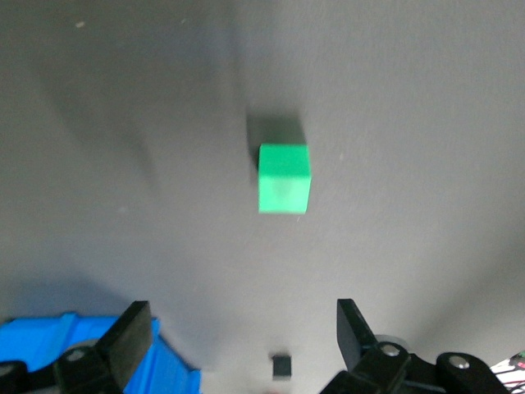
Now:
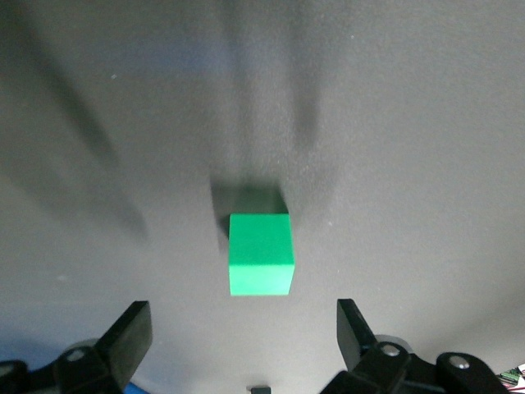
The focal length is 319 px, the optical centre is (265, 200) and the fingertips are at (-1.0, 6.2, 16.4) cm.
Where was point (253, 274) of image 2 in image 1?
[277, 184]
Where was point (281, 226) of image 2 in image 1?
[301, 153]
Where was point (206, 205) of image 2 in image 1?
[241, 136]
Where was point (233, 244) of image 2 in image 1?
[262, 166]
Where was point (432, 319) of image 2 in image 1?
[438, 273]
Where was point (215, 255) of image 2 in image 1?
[246, 185]
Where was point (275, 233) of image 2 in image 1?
[295, 157]
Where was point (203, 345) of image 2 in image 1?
[231, 295]
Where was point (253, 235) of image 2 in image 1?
[278, 157]
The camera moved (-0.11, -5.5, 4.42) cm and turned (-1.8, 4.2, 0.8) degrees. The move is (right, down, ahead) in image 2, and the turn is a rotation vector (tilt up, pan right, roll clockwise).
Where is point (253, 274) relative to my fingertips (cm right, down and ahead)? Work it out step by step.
Same point in image 1: (277, 184)
Lens distortion: small
Without the rotation = (277, 184) rotated by (1.8, -4.2, -0.8) degrees = (253, 174)
Disparity in y = 174 - 274 = -100 px
Pixels from centre = 174 - 200 = -26 px
Depth = (focal length * move down - pixels from centre * move ahead) / disparity = (319 * (-5.5) - (-26) * 4.42) / (-100) = (-1754.5 - (-114.92)) / (-100) = -1639.58 / (-100) = 16.4 cm
Right of the camera = (x - centre x) * depth / focal length = (253 - 265) * 16.4 / 319 = -0.6 cm
Down from the camera = (y - centre y) * depth / focal length = (274 - 200) * 16.4 / 319 = 3.8 cm
Offset = (right, down, depth) - fingertips = (-0.6, 3.8, 16.4) - (-1.0, 6.2, 16.4) = (0.4, -2.4, 0.0) cm
Between the fingers? no
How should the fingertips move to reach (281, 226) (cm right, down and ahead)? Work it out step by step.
Same point in image 1: (301, 153)
Lens distortion: small
Without the rotation = (301, 153) rotated by (1.8, -4.2, -0.8) degrees = (277, 143)
Disparity in y = 143 - 226 = -83 px
Pixels from centre = 143 - 200 = -57 px
Depth = (focal length * move down - pixels from centre * move ahead) / disparity = (319 * (-5.5) - (-57) * 4.42) / (-83) = (-1754.5 - (-251.94)) / (-83) = -1502.56 / (-83) = 18.1 cm
Right of the camera = (x - centre x) * depth / focal length = (281 - 265) * 18.1 / 319 = 0.9 cm
Down from the camera = (y - centre y) * depth / focal length = (226 - 200) * 18.1 / 319 = 1.5 cm
Offset = (right, down, depth) - fingertips = (0.9, 1.5, 18.1) - (-1.0, 6.2, 16.4) = (1.9, -4.7, 1.7) cm
Between the fingers? no
